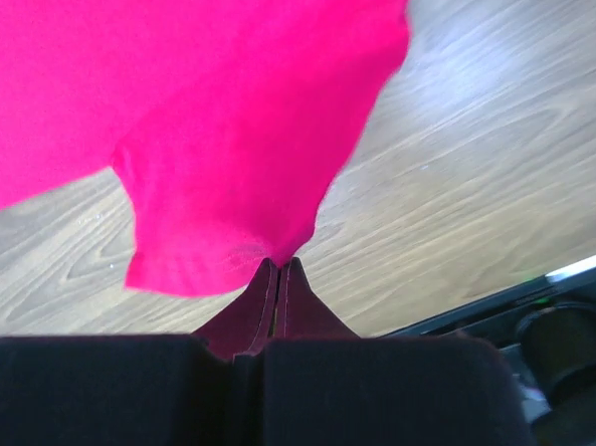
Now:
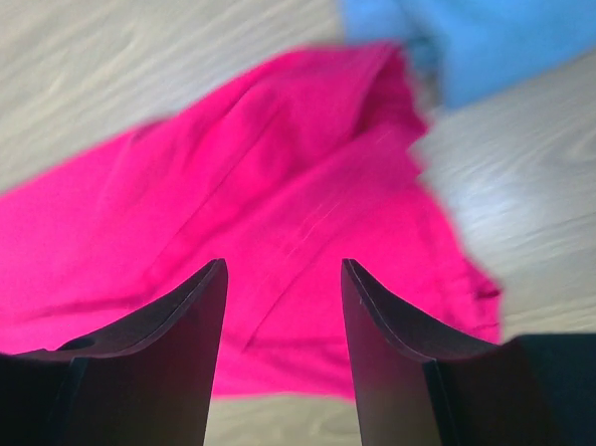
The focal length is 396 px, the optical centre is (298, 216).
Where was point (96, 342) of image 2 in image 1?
on the gripper
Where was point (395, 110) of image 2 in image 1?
out of view
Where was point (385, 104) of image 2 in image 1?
out of view
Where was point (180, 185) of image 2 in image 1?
out of view
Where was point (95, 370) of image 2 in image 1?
on the gripper
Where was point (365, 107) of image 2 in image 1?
out of view
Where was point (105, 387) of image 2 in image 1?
on the gripper
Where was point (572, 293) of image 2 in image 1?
out of view
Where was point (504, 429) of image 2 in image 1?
on the gripper
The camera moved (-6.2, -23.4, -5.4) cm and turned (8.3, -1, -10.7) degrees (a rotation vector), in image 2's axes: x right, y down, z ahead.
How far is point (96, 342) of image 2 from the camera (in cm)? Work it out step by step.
Same point in image 1: it moves with the camera, so can't triangulate
Depth by eye ≈ 7.5 cm
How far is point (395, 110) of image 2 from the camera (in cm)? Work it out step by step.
Same point in image 1: out of view, so can't triangulate
Depth by eye ≈ 21.6 cm
